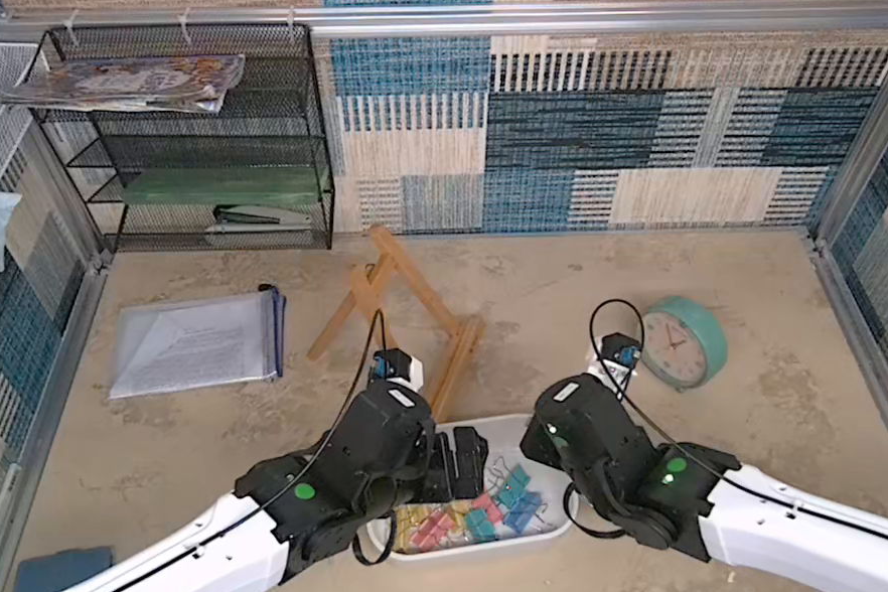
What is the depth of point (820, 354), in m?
1.096
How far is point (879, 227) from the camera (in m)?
1.128
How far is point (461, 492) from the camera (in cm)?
71.9
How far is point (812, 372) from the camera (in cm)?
106.2
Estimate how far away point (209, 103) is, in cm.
82.3
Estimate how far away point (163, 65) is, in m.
0.944
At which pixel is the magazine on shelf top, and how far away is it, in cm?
(198, 84), 88.4 cm
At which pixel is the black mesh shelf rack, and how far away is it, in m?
(150, 177), 1.116 m
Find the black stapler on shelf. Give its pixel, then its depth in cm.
(231, 214), 112.9 cm
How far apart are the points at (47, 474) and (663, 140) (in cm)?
96.9
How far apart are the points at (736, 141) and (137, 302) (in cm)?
93.0
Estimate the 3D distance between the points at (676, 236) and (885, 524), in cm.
78.6
